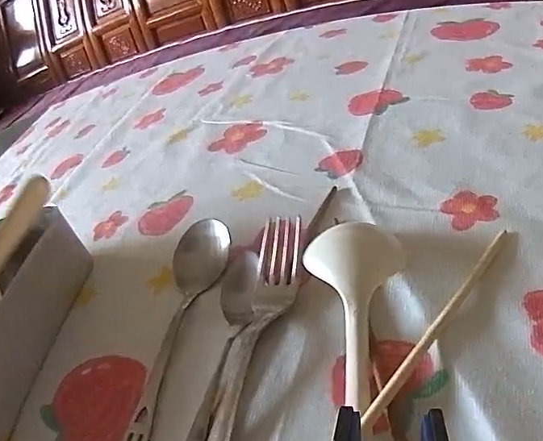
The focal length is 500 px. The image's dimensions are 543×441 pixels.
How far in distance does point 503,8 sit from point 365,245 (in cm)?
47.8

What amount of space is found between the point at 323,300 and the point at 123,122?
1.506 ft

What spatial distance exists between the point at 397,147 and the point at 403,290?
0.14m

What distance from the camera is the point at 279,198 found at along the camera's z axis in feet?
1.15

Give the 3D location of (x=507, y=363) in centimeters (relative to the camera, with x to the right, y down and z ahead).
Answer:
(10.1, 6.1, 19.1)

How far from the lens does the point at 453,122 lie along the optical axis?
1.174 feet

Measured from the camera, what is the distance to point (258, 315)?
26.4 cm

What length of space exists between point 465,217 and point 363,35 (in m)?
0.39

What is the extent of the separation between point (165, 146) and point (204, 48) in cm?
81.9

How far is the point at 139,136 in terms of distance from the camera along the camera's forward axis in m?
0.56

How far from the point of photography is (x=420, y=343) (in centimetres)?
21.0

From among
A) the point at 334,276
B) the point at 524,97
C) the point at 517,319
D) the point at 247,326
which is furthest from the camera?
the point at 524,97

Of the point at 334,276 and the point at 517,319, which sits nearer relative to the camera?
the point at 517,319

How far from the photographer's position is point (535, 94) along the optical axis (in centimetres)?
35.7

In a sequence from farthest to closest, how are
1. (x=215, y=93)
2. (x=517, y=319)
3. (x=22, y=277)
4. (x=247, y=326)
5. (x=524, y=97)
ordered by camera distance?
(x=215, y=93)
(x=524, y=97)
(x=22, y=277)
(x=247, y=326)
(x=517, y=319)

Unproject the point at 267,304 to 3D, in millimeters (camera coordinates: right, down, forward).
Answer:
(-3, 45, 265)

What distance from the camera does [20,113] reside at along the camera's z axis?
163.9 centimetres

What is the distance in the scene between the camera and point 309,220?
31.9 centimetres

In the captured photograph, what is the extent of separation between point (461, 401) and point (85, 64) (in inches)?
69.48

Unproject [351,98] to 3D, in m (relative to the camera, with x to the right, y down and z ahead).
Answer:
(0.068, -0.112, 0.441)

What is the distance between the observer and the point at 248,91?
54.2cm

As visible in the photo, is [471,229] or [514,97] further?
[514,97]
